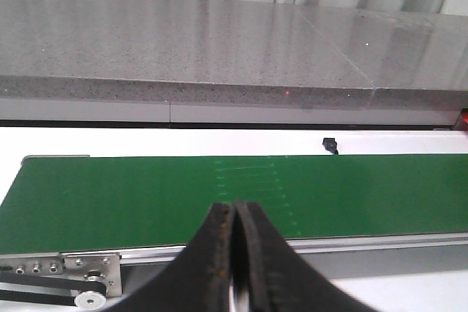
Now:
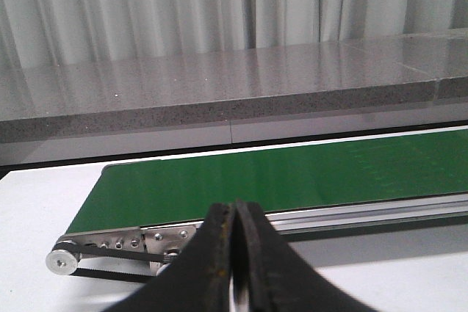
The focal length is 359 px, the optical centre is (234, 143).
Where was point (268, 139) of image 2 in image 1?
[207, 123]
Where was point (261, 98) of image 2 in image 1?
[205, 84]
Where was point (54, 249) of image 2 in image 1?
out of view
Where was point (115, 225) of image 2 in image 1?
[33, 248]
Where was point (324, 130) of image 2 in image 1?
[263, 120]
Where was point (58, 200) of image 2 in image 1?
out of view
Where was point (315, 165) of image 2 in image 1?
[246, 184]
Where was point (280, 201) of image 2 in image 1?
hidden
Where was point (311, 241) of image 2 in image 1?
hidden
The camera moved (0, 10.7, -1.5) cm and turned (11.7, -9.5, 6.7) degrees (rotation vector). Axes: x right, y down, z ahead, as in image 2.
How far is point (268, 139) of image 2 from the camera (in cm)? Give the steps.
In image 1: (207, 123)
Lens distortion: small
With the camera's turn undone = (207, 123) rotated by (-11.7, 9.5, -6.7) degrees = (269, 197)
Shift in y = 197 - 139 = 58 px
Pixels from centre = 197 - 143 = 54 px
Depth = (focal length * move down - pixels from centre * move ahead) / shift = (359 * 10.7 - 54 * (-1.5)) / 58 = (3841.3 - (-81)) / 58 = 3922.3 / 58 = 67.6 cm
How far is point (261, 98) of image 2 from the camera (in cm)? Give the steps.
In image 1: (205, 84)
Lens distortion: small
With the camera's turn undone = (205, 84) rotated by (-11.7, 9.5, -6.7) degrees = (262, 158)
Shift in y = 158 - 98 = 60 px
Pixels from centre = 158 - 143 = 15 px
Depth = (focal length * move down - pixels from centre * move ahead) / shift = (359 * 10.7 - 15 * (-1.5)) / 60 = (3841.3 - (-22.5)) / 60 = 3863.8 / 60 = 64.4 cm
